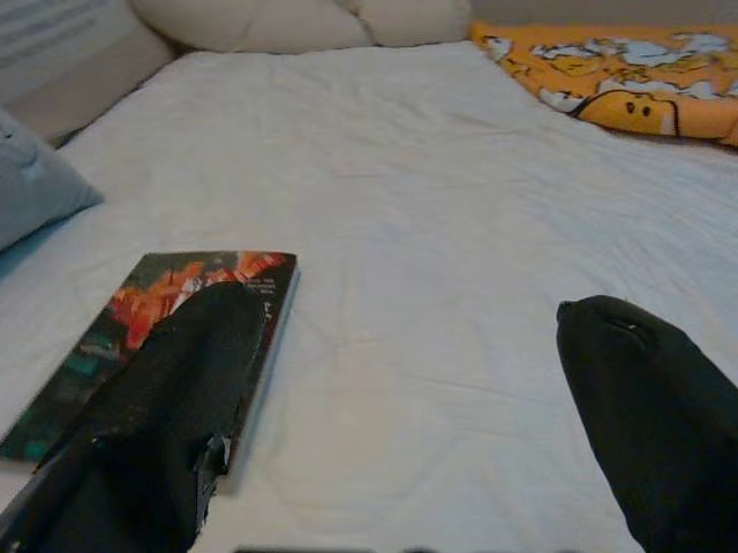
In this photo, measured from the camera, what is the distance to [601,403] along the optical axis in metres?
0.08

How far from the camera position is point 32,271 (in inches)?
15.97

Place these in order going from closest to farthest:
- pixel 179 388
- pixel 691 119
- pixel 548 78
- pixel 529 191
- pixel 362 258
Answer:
pixel 179 388, pixel 362 258, pixel 529 191, pixel 691 119, pixel 548 78

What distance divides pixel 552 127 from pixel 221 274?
0.53 metres

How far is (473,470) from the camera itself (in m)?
0.27

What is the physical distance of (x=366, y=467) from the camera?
0.882 ft

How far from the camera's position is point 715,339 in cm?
35.4

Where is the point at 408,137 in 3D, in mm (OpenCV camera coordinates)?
(47, -197, 656)

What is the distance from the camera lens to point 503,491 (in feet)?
0.85

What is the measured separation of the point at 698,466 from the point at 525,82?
2.909ft

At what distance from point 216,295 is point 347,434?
0.22m

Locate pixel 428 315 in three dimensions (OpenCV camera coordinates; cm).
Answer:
(4.2, 2.9, 37.0)

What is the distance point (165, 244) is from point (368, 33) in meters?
0.84

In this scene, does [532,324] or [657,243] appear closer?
[532,324]

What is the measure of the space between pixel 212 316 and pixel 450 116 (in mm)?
703

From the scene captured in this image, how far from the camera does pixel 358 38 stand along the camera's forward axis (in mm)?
1064

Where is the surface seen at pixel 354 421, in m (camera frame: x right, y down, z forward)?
(-0.013, 0.089, 0.292)

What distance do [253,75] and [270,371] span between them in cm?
73.6

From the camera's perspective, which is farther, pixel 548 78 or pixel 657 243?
pixel 548 78

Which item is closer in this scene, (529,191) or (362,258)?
(362,258)

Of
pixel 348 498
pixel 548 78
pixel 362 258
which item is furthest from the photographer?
pixel 548 78

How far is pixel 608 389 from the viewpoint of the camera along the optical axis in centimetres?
8.1

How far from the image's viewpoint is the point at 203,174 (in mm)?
560
